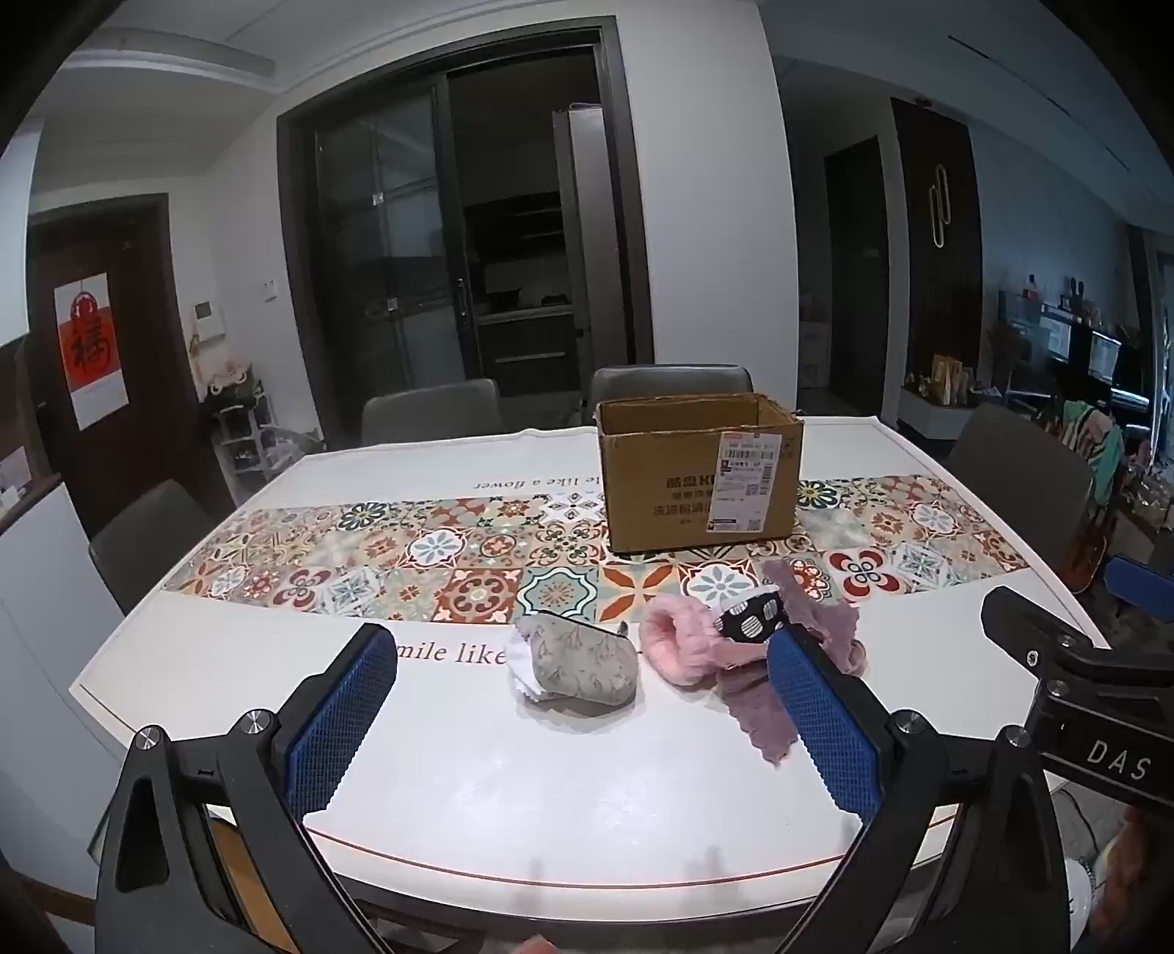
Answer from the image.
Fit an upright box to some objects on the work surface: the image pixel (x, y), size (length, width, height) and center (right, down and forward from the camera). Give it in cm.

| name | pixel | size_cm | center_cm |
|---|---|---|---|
| gray patterned pouch | [582, 660] | [9.4, 7.2, 5.7] | [-0.6, 15.6, 34.9] |

